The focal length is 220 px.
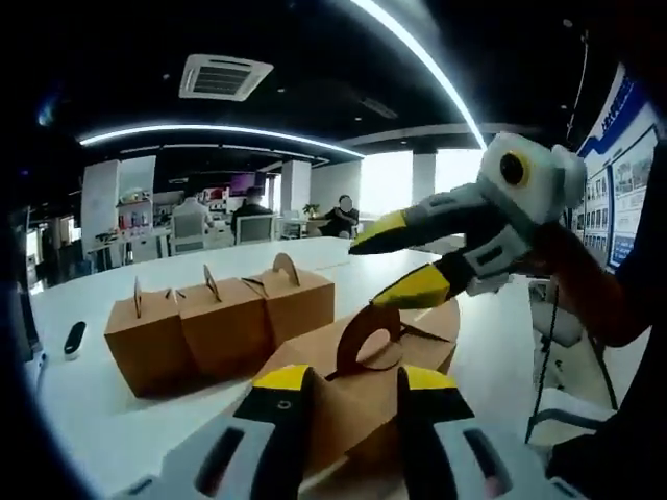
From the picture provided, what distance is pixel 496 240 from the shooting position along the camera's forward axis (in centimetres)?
13.9

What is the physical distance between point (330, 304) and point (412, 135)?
4.20 metres

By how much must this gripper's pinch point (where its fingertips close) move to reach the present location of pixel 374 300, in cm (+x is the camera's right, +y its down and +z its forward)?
(1.8, -3.0, 1.0)

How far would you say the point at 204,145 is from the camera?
10.926ft

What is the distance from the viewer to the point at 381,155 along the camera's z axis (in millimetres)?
4615

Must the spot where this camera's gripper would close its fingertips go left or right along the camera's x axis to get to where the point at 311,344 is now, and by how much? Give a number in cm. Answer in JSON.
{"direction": "left", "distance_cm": 2.5}

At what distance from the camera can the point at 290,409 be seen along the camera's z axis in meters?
0.07

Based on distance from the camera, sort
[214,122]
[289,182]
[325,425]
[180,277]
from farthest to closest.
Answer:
[289,182] → [214,122] → [180,277] → [325,425]

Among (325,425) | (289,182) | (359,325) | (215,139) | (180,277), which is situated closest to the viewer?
(325,425)

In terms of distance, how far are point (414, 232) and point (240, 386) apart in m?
0.23

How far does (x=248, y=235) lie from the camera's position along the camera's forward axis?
86.08 inches

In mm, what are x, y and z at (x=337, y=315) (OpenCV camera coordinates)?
(-23, 81, 372)

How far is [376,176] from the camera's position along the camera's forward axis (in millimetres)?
4797

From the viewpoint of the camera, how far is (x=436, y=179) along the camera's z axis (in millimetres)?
3998

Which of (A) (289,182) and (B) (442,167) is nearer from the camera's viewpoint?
(B) (442,167)

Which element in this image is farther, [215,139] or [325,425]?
[215,139]

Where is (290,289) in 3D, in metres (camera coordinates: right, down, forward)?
(-0.071, 0.025, 0.250)

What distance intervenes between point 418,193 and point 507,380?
4.61 metres

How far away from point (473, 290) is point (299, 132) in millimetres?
4590

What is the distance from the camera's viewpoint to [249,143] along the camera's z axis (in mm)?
3904

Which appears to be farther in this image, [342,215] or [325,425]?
[342,215]

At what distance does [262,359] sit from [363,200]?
16.902 feet

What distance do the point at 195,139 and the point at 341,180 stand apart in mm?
3652

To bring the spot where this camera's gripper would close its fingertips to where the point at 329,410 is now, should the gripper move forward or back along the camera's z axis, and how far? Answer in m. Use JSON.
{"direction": "back", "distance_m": 0.034}

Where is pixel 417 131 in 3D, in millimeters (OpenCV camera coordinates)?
(1227, -2498, 3346)

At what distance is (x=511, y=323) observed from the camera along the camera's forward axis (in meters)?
0.33

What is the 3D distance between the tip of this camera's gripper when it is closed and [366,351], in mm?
22
